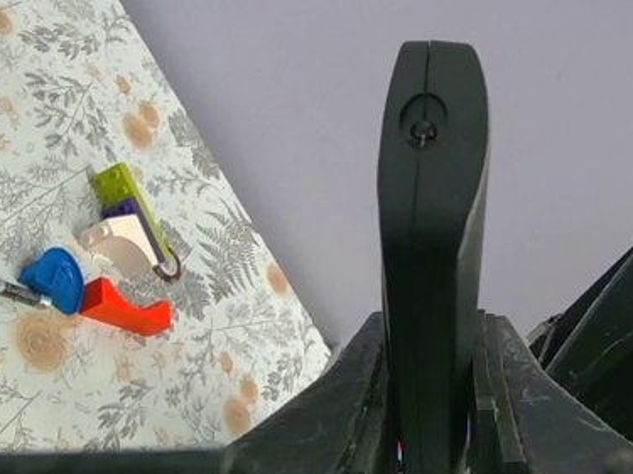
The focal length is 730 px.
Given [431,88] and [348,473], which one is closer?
[348,473]

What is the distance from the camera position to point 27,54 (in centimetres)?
69.1

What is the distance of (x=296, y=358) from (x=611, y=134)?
44.6 centimetres

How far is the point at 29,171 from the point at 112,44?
0.234m

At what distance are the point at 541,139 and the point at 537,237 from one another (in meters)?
0.120

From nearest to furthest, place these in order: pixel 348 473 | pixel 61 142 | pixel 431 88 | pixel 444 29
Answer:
pixel 348 473
pixel 431 88
pixel 61 142
pixel 444 29

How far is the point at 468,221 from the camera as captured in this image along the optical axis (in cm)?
8.3

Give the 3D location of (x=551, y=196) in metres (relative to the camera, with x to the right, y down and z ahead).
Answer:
(0.275, -0.048, 0.820)

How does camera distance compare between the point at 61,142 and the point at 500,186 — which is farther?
the point at 500,186

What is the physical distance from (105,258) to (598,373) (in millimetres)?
536

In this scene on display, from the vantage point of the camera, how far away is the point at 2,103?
64.0 cm

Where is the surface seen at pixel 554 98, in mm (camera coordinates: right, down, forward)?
(266, -156, 781)

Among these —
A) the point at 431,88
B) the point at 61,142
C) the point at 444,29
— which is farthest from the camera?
the point at 444,29

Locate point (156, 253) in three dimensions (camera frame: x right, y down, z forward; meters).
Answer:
(-0.135, 0.015, 0.672)

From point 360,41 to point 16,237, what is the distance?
0.420 m

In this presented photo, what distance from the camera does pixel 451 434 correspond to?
11.0 cm

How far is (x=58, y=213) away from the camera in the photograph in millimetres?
641

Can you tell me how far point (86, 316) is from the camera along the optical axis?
2.013 feet

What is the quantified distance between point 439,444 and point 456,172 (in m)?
0.047

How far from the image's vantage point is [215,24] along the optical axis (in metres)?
0.865

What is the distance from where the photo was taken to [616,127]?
2.527 feet

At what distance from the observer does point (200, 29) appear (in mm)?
872

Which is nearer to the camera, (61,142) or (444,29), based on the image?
(61,142)
